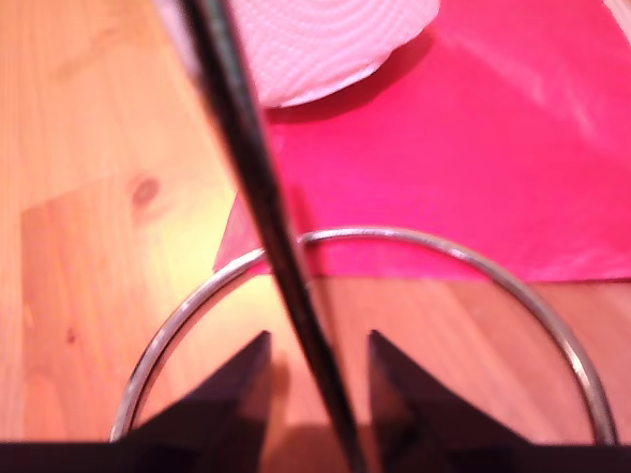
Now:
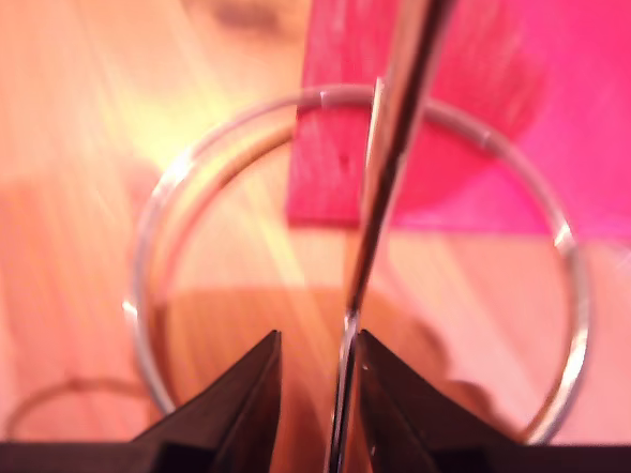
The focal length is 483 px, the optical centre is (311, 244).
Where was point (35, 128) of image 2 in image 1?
[64, 160]
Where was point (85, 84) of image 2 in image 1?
[105, 127]
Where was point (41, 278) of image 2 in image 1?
[55, 261]
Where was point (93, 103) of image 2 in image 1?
[110, 139]
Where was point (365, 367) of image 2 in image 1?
on the gripper
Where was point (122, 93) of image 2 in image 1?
[133, 130]
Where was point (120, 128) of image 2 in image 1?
[129, 153]
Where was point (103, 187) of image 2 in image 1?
[111, 194]
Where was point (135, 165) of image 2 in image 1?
[138, 176]
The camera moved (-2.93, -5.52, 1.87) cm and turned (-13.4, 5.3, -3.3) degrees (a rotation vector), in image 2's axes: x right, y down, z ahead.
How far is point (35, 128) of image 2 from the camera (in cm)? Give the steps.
In image 1: (64, 160)
Lens distortion: small
With the camera's turn undone = (64, 160) rotated by (13.4, -5.3, 3.3) degrees = (-9, 10)
Shift in y = 10 - 128 = -118 px
Pixels from centre = 10 - 244 = -234 px
Depth = (focal length · move down - pixels from centre · move ahead) / shift = (483 · (-5.52) - (-234) · 1.87) / (-118) = (-2666.16 - (-437.58)) / (-118) = -2228.58 / (-118) = 18.9 cm
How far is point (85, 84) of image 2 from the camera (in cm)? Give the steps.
In image 1: (105, 127)
Lens distortion: small
With the camera's turn undone = (105, 127) rotated by (13.4, -5.3, 3.3) degrees = (38, -27)
Shift in y = -27 - 84 = -111 px
Pixels from centre = -27 - 244 = -271 px
Depth = (focal length · move down - pixels from centre · move ahead) / shift = (483 · (-5.52) - (-271) · 1.87) / (-111) = (-2666.16 - (-506.77)) / (-111) = -2159.39 / (-111) = 19.5 cm
